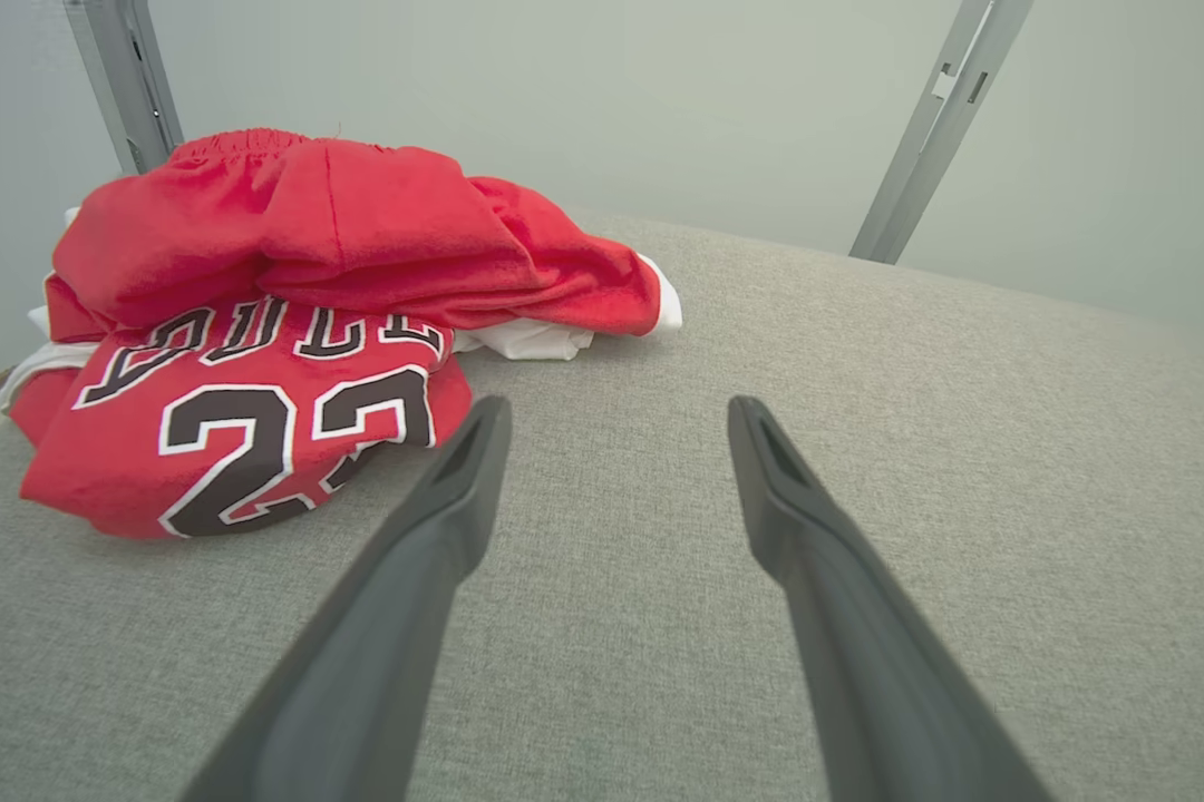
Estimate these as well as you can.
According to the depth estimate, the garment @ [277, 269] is 0.211 m from the camera.
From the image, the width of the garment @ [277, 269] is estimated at 0.224 m.
